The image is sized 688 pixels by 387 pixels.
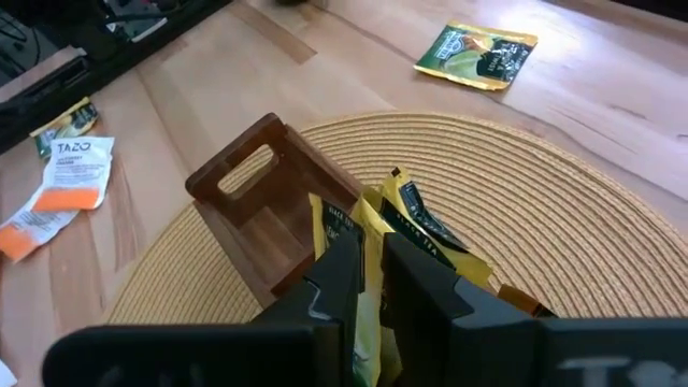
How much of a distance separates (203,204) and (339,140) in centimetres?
11.4

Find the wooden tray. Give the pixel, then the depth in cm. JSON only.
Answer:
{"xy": [246, 215], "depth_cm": 23.7}

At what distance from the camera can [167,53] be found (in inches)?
17.11

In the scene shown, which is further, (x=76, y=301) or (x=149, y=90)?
(x=149, y=90)

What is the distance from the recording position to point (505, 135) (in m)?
0.23

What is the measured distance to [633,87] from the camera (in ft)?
0.75

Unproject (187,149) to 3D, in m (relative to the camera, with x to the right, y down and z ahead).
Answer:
(-0.144, -0.038, 0.324)

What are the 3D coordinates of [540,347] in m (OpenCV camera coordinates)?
(0.022, 0.017, 0.038)

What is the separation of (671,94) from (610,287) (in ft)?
0.46

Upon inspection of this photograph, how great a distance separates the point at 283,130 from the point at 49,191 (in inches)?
10.29

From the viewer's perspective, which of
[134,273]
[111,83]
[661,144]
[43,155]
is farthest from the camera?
[111,83]

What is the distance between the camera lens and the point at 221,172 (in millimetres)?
208

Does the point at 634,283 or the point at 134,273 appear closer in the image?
the point at 634,283

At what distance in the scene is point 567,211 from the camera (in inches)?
7.78

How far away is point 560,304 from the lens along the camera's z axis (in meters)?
0.17

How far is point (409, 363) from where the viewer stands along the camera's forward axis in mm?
82

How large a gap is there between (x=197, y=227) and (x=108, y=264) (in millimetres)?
82

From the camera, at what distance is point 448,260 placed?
12.9 centimetres
